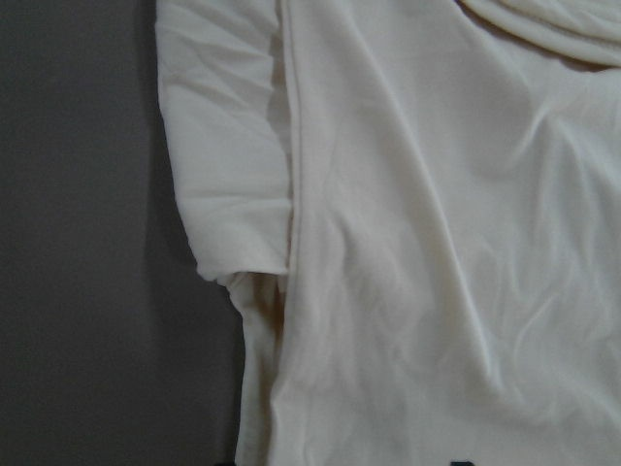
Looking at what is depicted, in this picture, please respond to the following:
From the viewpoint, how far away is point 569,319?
19.3 centimetres

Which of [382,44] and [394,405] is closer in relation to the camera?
[394,405]

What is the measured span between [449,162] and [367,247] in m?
0.054

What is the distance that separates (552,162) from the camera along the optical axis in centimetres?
20.2

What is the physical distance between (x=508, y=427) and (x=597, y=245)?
0.298ft

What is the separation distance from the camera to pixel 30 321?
0.490 feet

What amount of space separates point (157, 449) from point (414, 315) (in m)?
0.104

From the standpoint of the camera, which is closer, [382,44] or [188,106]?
[188,106]

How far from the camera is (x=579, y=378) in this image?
0.622 feet

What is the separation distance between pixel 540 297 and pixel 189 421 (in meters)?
0.149

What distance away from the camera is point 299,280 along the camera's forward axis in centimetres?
16.5

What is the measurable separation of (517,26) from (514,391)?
0.531ft

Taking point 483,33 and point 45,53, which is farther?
point 483,33

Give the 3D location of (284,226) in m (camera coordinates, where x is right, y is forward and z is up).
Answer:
(-0.010, 0.165, 0.003)

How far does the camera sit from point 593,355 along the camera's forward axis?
0.193 metres

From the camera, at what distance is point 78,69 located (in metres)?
0.167

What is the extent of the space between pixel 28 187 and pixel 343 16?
0.460 ft

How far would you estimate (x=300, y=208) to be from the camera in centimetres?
16.8

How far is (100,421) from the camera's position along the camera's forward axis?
14.9 cm

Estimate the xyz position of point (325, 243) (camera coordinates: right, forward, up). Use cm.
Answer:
(0.5, 16.9, -0.3)

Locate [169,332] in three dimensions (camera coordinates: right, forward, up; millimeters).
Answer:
(-50, 159, -34)
